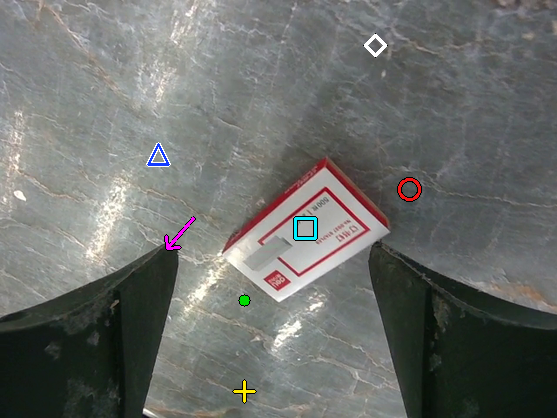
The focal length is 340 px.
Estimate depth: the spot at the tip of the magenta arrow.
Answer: Its depth is about 14.1 centimetres.
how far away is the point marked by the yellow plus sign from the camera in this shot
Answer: Estimated at 24.1 centimetres.
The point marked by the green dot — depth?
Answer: About 19.3 centimetres.
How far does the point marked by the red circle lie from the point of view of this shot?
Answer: It's roughly 13.9 centimetres from the lens.
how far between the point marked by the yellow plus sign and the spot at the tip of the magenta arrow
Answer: Looks like 15.3 centimetres.
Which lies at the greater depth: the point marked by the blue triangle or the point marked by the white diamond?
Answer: Looks like the point marked by the blue triangle.
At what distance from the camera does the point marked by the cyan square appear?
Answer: I'd estimate 14.6 centimetres.
